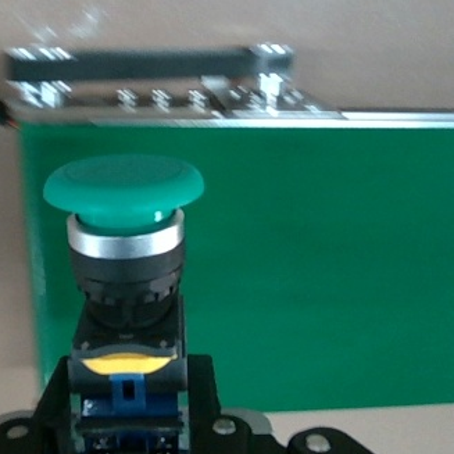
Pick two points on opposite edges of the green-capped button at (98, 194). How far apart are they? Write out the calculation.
True size ≈ 3.7 cm
Edge pixels: (43, 194), (200, 194)
Apparent size = 200 - 43 = 157 px
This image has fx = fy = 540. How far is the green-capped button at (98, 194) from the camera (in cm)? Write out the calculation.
Distance from the camera = focal length * true size / apparent size = 540 * 3.7 / 157 = 12.7 cm
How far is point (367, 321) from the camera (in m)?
0.252
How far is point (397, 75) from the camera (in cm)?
28.8
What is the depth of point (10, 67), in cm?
20.6
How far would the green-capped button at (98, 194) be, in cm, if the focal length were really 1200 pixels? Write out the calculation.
Distance from the camera = focal length * true size / apparent size = 1200 * 3.7 / 157 = 28.3 cm
